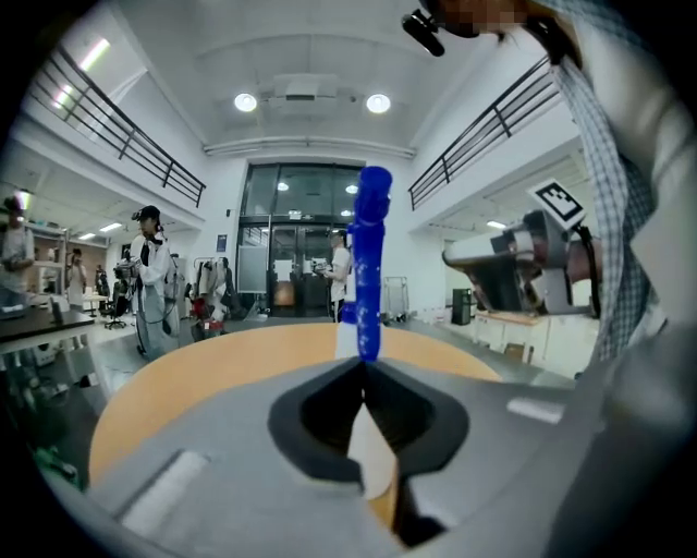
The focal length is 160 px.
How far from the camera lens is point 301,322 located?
10.004ft

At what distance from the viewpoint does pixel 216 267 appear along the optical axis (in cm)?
258.9

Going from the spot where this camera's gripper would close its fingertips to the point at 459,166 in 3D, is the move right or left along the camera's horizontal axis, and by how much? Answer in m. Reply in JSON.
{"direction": "right", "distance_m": 1.754}

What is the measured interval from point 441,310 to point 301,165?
16.310 feet

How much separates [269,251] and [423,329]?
354.7 centimetres

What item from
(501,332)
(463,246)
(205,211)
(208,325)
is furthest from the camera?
(205,211)

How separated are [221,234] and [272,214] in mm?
1188

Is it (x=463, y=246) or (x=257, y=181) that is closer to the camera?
(x=463, y=246)

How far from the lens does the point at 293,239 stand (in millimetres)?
3441

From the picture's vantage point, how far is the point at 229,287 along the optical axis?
2.79 metres

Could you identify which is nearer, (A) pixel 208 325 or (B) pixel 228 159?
(A) pixel 208 325

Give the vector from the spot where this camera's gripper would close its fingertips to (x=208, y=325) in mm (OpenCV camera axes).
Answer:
(-1613, 477, 1353)

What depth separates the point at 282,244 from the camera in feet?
11.15

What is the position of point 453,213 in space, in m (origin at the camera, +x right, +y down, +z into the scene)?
(1.939, -1.241, 2.725)

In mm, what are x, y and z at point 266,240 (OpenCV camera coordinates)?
(-1884, -834, 3339)

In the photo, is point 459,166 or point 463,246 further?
point 459,166

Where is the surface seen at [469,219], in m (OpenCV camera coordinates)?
(2.536, -1.258, 2.981)

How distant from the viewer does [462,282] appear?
12.957ft

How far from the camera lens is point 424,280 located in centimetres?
370.0

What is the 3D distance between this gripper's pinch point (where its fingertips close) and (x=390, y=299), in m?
3.45

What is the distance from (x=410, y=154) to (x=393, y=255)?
2.58m

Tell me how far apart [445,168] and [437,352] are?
10.624ft

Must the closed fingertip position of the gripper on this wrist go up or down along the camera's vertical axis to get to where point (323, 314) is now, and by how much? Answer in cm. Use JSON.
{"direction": "down", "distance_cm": 74.5}

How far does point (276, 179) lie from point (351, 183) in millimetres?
1789

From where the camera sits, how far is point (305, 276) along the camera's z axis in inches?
136.97

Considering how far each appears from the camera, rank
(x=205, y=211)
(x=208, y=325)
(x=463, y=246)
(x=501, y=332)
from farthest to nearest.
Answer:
(x=205, y=211) > (x=501, y=332) > (x=208, y=325) > (x=463, y=246)

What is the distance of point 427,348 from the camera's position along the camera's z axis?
539 mm
